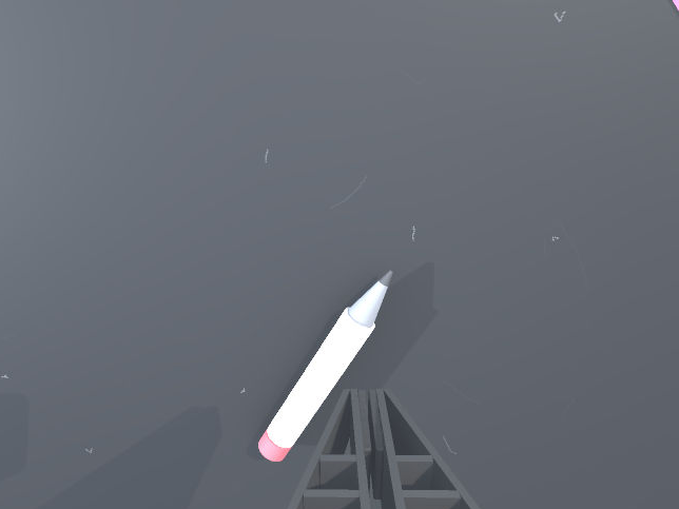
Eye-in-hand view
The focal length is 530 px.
aligned with the marker within 2 cm? -> No
distance from fingertips to the spot at (427, 260)? No need to be exact. -> 9 cm
How much farther forward along the approach axis is the marker than the fingertips? No need to be exact. -> 7 cm
Is the spot at (477, 78) within a radius of 21 cm around the gripper fingertips? -> Yes
Give the straight-line distance between the spot at (566, 328) and the tool tip. No need to be exact. -> 13 cm
